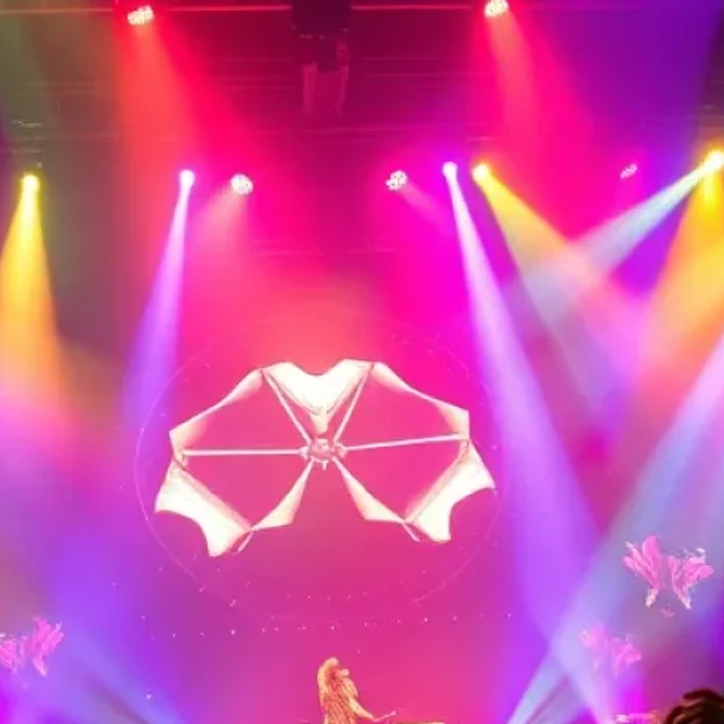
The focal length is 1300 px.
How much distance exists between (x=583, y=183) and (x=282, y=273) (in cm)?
436

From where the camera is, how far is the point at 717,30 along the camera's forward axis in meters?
14.4

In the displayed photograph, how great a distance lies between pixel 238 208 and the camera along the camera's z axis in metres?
17.1

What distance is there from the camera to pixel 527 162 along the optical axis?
54.1 ft

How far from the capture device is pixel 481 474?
18.2 metres

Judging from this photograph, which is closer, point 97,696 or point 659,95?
point 659,95

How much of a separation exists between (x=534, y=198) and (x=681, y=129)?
245 centimetres

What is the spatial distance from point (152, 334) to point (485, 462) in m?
5.04

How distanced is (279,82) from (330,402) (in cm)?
526

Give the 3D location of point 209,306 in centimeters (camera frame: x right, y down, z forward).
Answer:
(-217, -78, 1860)

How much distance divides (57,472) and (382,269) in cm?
547

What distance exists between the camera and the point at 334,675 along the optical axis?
16900mm

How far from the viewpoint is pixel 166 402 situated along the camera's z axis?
18144mm

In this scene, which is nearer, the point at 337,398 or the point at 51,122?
the point at 51,122

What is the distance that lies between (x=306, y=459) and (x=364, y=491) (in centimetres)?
93

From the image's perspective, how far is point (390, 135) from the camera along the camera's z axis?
1576cm

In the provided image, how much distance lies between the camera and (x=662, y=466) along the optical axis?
1949cm

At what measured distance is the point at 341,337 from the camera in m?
18.9

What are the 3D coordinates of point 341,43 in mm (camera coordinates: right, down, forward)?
(-198, -2991, 12676)

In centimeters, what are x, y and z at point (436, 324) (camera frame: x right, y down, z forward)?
(107, -53, 1894)
